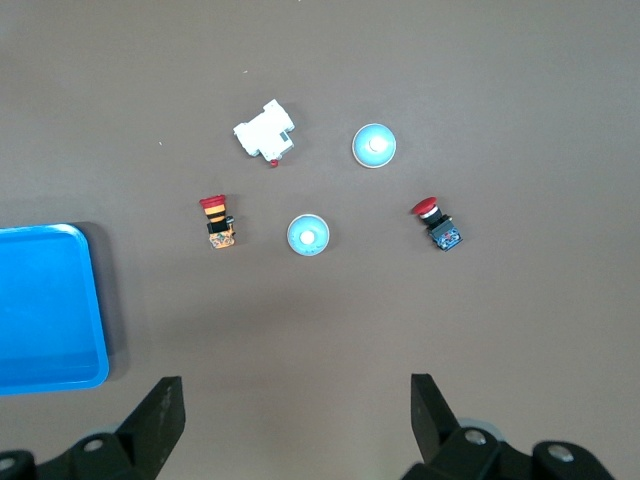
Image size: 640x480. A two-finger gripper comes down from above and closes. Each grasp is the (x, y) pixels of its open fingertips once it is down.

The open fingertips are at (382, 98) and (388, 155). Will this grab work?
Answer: No

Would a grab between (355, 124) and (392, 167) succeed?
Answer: Yes

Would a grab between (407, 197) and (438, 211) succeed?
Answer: No

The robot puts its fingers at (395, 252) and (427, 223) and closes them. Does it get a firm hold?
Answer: No

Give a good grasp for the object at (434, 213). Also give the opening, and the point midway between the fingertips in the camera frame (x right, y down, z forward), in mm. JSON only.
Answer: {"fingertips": [[420, 233], [452, 213]], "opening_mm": 57, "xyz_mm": [173, -27, 587]}

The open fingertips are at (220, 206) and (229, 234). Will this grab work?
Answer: No

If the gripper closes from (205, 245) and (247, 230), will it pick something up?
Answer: Yes

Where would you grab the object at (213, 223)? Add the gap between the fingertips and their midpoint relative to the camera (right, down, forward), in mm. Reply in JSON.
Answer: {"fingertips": [[204, 225], [241, 216]], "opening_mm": 59, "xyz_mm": [-152, -32, 591]}

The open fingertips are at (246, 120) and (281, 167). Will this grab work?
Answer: Yes

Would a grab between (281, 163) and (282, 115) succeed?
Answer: No

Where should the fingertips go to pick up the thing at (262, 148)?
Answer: [[252, 160], [292, 113]]

